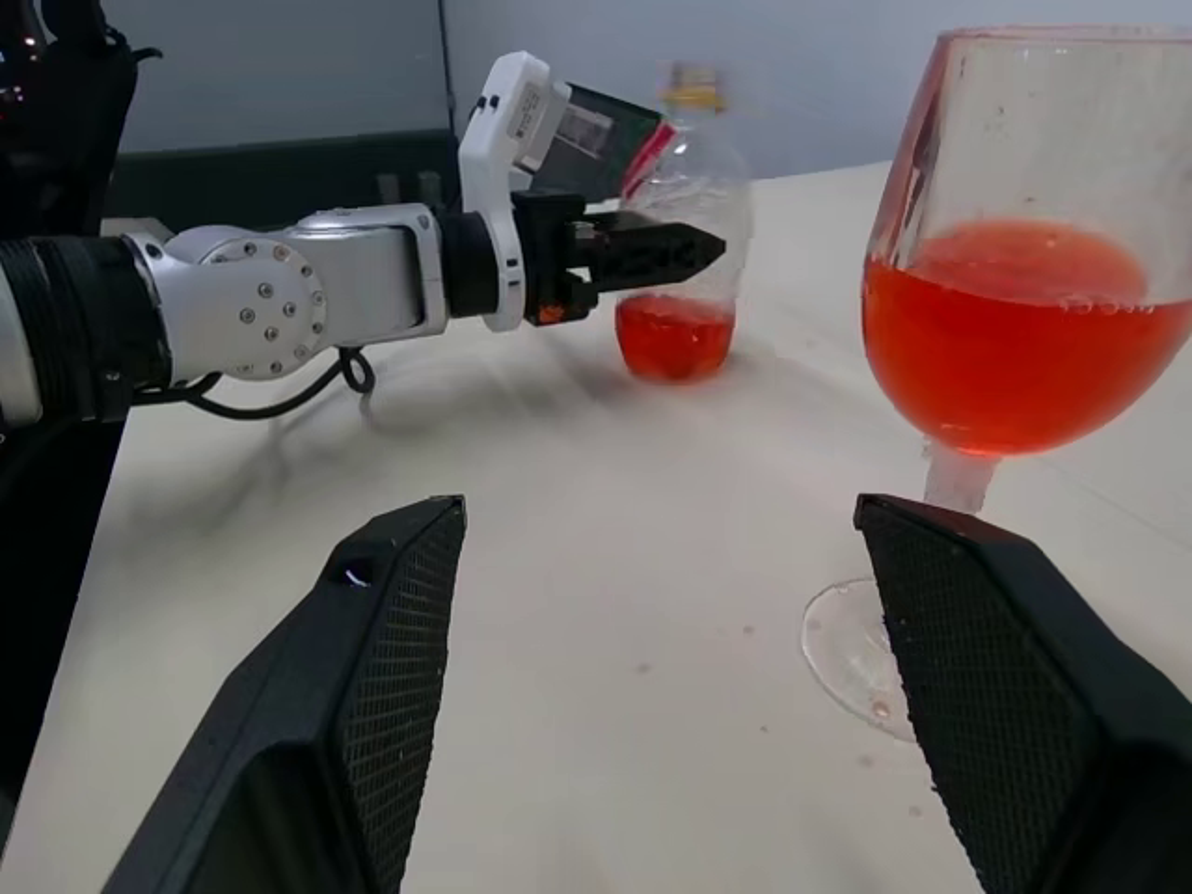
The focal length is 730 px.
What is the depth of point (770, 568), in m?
0.281
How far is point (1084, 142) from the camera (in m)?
0.146
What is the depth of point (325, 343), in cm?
32.1
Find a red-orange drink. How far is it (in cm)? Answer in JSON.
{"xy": [677, 339], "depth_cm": 38.9}
